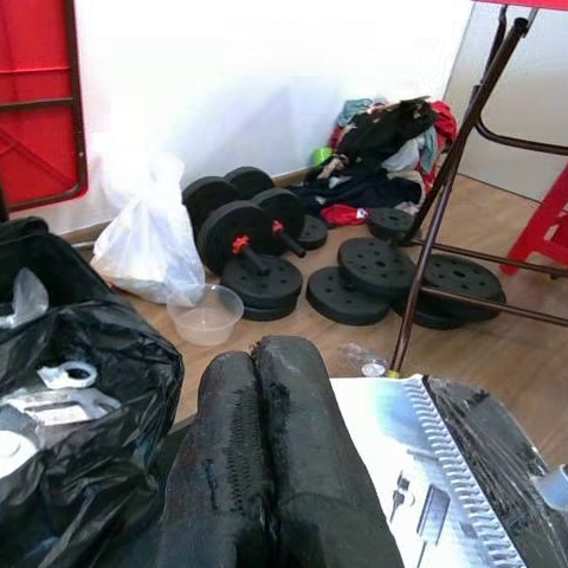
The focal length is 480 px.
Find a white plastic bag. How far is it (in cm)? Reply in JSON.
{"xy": [144, 253], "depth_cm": 112.5}
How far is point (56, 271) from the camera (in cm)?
82.5
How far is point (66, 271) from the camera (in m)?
0.815
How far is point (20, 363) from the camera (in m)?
0.757
